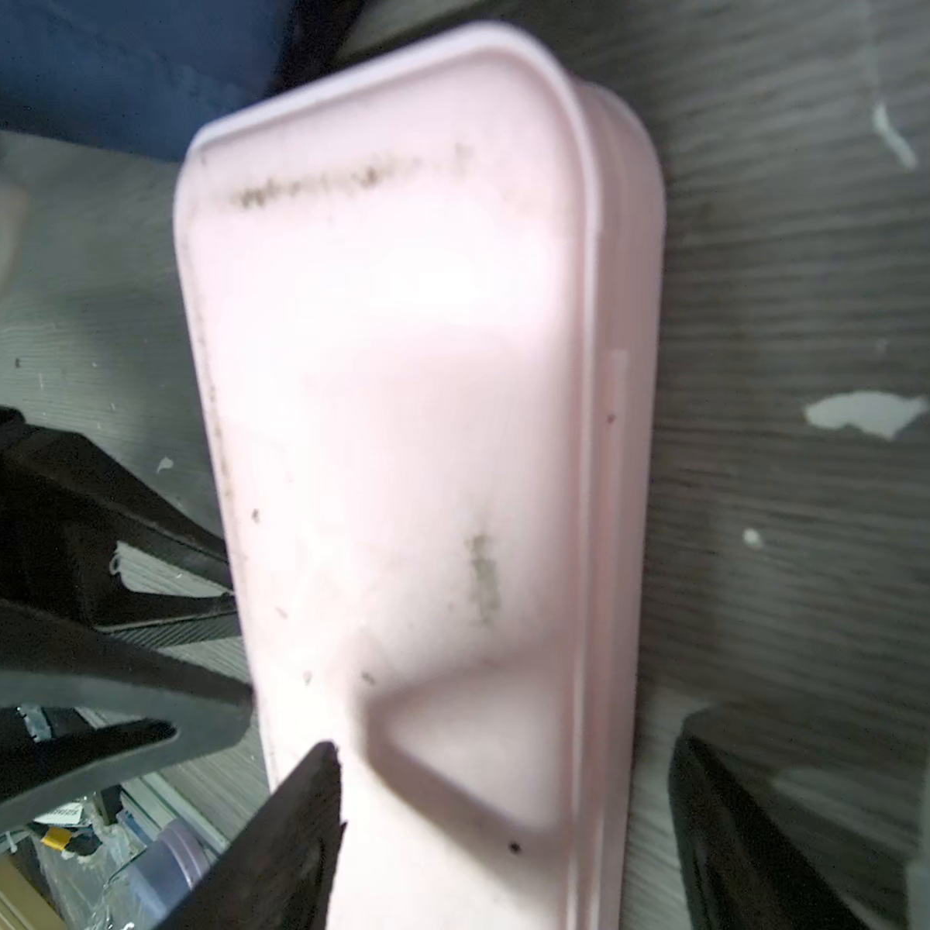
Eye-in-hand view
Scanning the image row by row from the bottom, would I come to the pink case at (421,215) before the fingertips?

No.

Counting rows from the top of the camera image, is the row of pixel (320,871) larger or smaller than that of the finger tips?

The row number is larger for pixel (320,871).

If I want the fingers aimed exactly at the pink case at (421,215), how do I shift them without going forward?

Go 0.014 m to the left and 0.085 m up.

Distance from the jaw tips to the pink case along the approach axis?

About 0.012 m, forward only.

